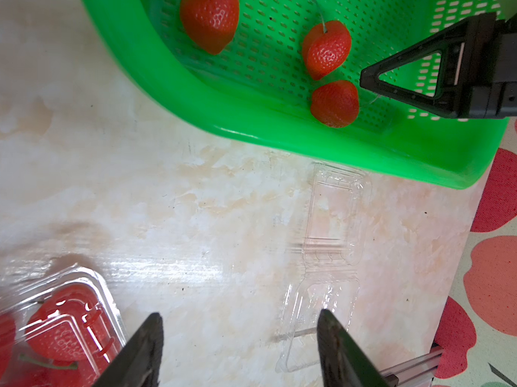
Depth-wise, along the approach, the strawberry at (209,1) lies in front of the fingers by 0.12 metres.
Aligning the claw with the container at (27,351) in the gripper frame takes 0.13 metres to the left and 0.07 metres down.
The strawberry at (209,1) lies to the gripper's left.
The approach depth from the fingertips to the green holey plastic basket at (234,80) is about 0.15 metres.
Moving straight along its axis, the tool tip reaches the level of the container at (27,351) after 0.03 metres.
Relative to where the jaws point in the wrist view, the strawberry at (209,1) is 0.11 metres up.
